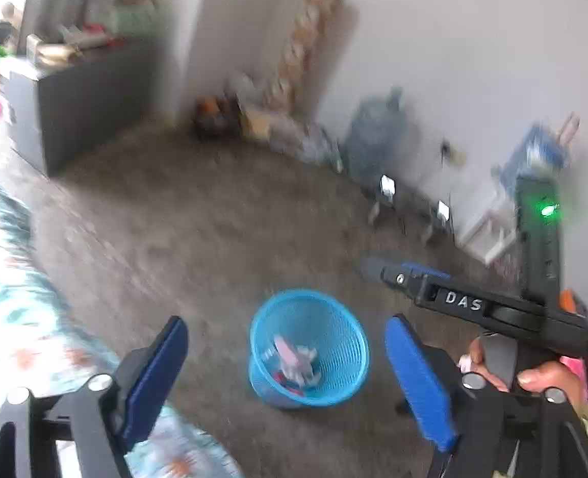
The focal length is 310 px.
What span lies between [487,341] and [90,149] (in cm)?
137.5

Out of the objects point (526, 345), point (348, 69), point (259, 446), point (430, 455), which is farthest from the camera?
point (348, 69)

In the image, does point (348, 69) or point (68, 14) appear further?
point (348, 69)

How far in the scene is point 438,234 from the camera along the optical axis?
1473 millimetres

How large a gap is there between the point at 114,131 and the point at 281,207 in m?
0.80

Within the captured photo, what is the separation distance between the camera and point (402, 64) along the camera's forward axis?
4.464 feet

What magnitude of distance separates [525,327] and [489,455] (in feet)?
0.44

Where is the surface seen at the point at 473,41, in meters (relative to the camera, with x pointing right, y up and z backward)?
(0.886, 0.975, -1.130)

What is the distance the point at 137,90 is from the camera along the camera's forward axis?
1138 millimetres

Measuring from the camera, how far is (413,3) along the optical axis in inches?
45.05

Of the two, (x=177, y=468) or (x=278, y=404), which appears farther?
(x=278, y=404)

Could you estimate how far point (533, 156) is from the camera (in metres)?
1.11

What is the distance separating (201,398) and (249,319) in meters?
0.26

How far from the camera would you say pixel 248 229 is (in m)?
1.06

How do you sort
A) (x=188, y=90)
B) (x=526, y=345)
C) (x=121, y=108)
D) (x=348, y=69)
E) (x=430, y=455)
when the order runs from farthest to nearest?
1. (x=348, y=69)
2. (x=188, y=90)
3. (x=121, y=108)
4. (x=430, y=455)
5. (x=526, y=345)

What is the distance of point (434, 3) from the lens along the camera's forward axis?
1.10m

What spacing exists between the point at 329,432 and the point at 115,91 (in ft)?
4.56

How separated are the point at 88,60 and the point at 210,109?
61.2 centimetres

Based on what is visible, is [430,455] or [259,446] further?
[430,455]

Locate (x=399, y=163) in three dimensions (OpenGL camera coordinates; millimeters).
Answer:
(592, 425, -1665)

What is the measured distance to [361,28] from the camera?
132.4 centimetres

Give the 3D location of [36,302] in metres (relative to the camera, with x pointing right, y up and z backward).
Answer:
(-0.234, -0.057, -0.209)

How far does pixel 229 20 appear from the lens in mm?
1194
